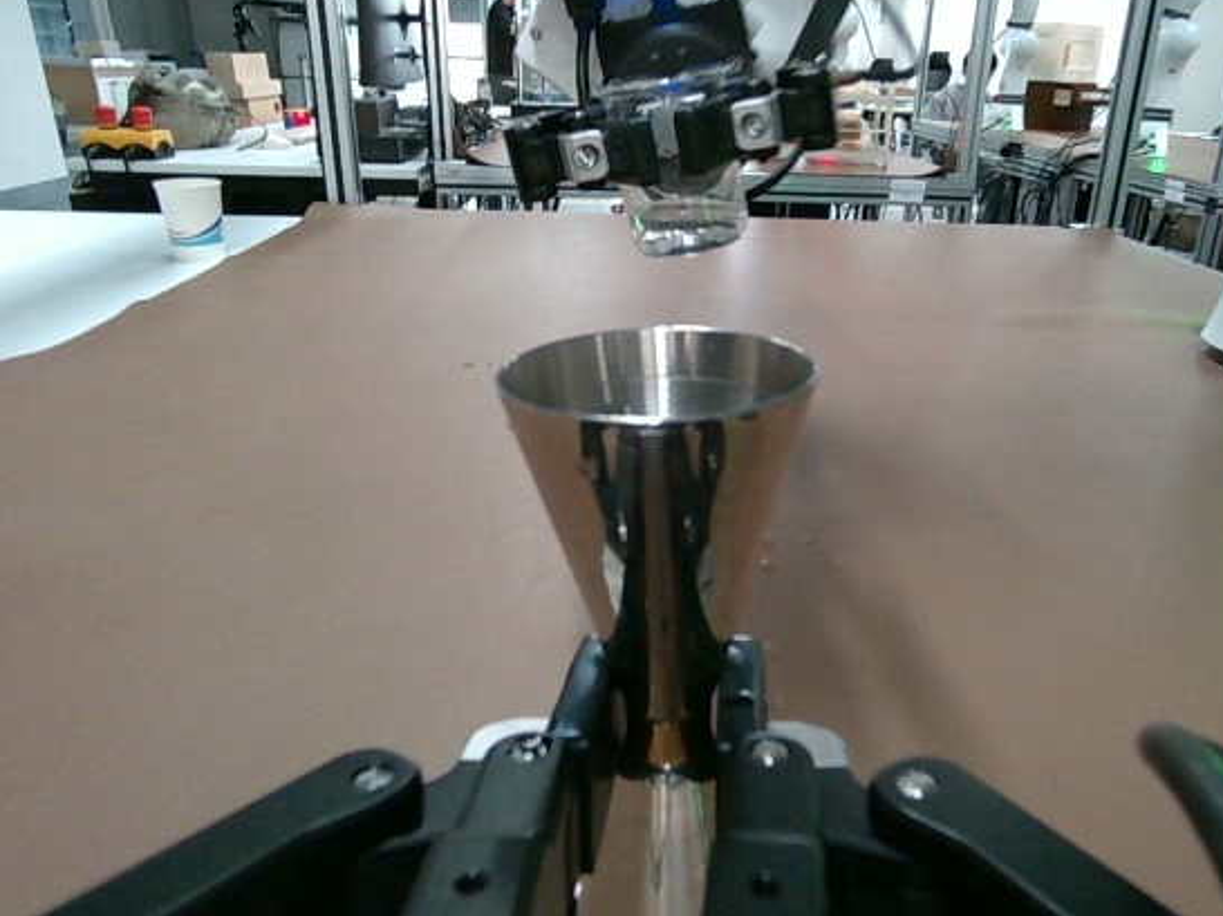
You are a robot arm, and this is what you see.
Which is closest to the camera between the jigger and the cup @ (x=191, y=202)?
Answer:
The jigger
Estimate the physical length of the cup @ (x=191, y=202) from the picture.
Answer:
9.3 cm
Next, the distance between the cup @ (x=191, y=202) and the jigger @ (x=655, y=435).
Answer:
106.5 cm
